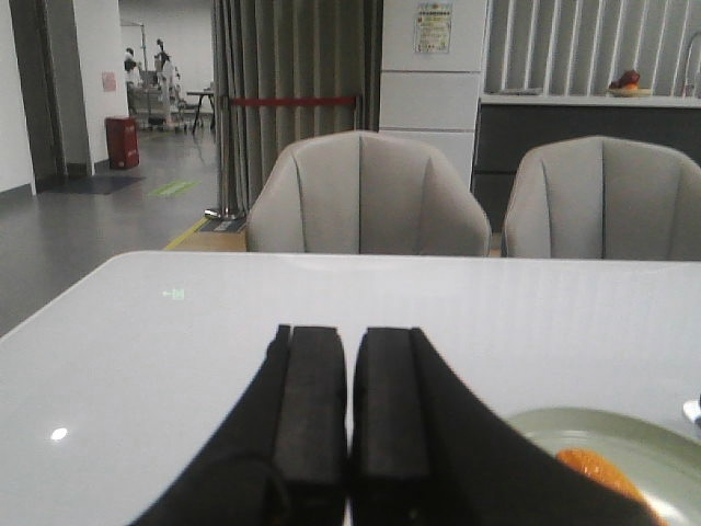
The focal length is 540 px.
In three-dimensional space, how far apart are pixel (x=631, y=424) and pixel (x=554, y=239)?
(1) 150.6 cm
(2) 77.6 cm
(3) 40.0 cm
2
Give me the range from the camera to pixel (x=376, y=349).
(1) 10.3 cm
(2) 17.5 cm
1
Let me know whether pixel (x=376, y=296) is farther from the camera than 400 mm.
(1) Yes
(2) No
1
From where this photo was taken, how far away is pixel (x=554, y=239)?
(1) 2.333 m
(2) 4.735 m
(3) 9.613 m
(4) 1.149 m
4
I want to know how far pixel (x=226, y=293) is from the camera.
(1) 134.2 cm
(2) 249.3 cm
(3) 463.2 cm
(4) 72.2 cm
4
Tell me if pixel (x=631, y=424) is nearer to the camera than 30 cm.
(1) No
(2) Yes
1
